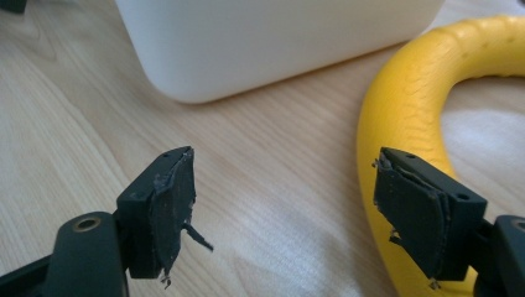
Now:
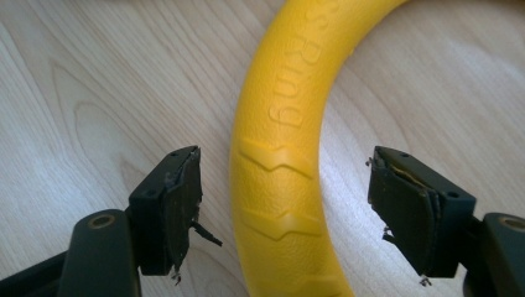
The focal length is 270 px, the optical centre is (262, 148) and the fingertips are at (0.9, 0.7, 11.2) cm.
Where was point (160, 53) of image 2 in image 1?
[253, 148]
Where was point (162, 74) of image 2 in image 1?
[259, 165]
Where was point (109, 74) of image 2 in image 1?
[207, 171]
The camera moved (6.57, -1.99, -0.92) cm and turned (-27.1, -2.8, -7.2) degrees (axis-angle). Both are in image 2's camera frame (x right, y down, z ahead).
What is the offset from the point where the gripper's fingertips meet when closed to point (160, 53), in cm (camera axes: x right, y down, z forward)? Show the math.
Match in image 1: (253, 148)
Lens distortion: small
Without the rotation = (253, 148) rotated by (27.1, 2.8, 7.2) degrees = (275, 10)
Disparity in x = 275 - 160 = 115 px
Pixels from centre = 275 - 262 = 13 px
Depth = (focal length * move right - pixels from centre * move ahead) / disparity = (270 * 6.57 - 13 * (-0.92)) / 115 = (1773.9 - (-11.96)) / 115 = 1785.86 / 115 = 15.5 cm
Right of the camera = (x - centre x) * depth / focal length = (160 - 262) * 15.5 / 270 = -5.9 cm
Down from the camera = (y - centre y) * depth / focal length = (53 - 148) * 15.5 / 270 = -5.5 cm
Offset = (right, down, depth) - fingertips = (-5.9, -5.5, 15.5) - (0.9, 0.7, 11.2) = (-6.8, -6.2, 4.3) cm
If I closed now, would that point be between the fingertips? no
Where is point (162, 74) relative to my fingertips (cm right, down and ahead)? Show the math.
Match in image 1: (259, 165)
Lens distortion: small
Without the rotation = (259, 165) rotated by (27.1, 2.8, 7.2) degrees = (279, 31)
Disparity in x = 279 - 162 = 117 px
Pixels from centre = 279 - 262 = 17 px
Depth = (focal length * move right - pixels from centre * move ahead) / disparity = (270 * 6.57 - 17 * (-0.92)) / 117 = (1773.9 - (-15.64)) / 117 = 1789.54 / 117 = 15.3 cm
Right of the camera = (x - centre x) * depth / focal length = (162 - 262) * 15.3 / 270 = -5.7 cm
Down from the camera = (y - centre y) * depth / focal length = (74 - 148) * 15.3 / 270 = -4.2 cm
Offset = (right, down, depth) - fingertips = (-5.7, -4.2, 15.3) - (0.9, 0.7, 11.2) = (-6.6, -4.9, 4.1) cm
If I closed now, would that point be between the fingertips? no
